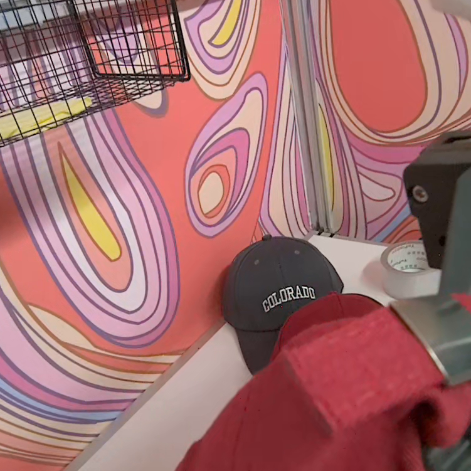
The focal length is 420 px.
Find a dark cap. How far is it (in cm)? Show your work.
Location: (281, 273)
Edge pixels: (233, 328), (315, 247)
Size in the image = sqrt((315 - 233)^2 + (328 - 247)^2) = 115 px
Actual size ≈ 17.1 cm
Distance from the camera = focal length * actual size / size in the image = 420 * 17.1 / 115 = 62.5 cm
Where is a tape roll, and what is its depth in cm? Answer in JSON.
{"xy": [402, 276], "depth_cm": 64.4}
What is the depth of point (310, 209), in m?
0.92
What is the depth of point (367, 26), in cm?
68.2
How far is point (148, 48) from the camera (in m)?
0.55
